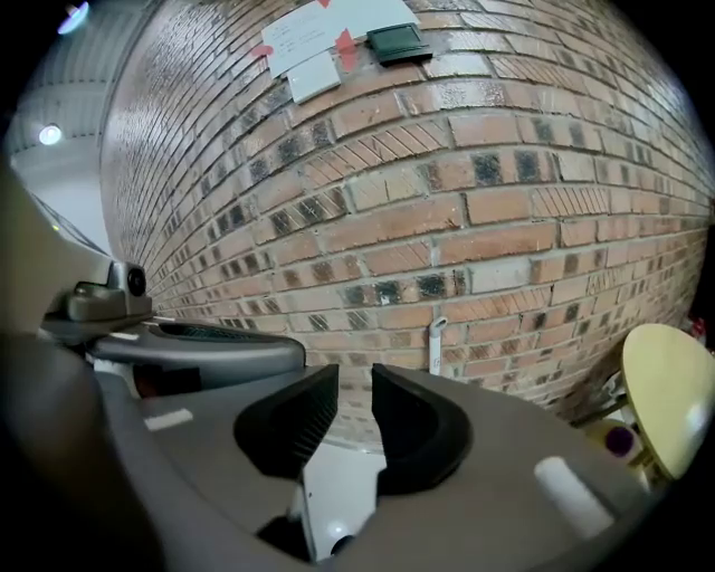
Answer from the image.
Looking at the spot at (377, 232) and the thin handle at pixel (436, 344), the camera sits closer to the spot at (377, 232).
Looking at the spot at (472, 265) and the spot at (487, 387), the camera sits closer to the spot at (472, 265).
Looking at the spot at (428, 288) and the spot at (213, 369), the camera sits closer to the spot at (213, 369).
Looking at the spot at (225, 296) and the spot at (484, 371), the camera sits closer to the spot at (484, 371).
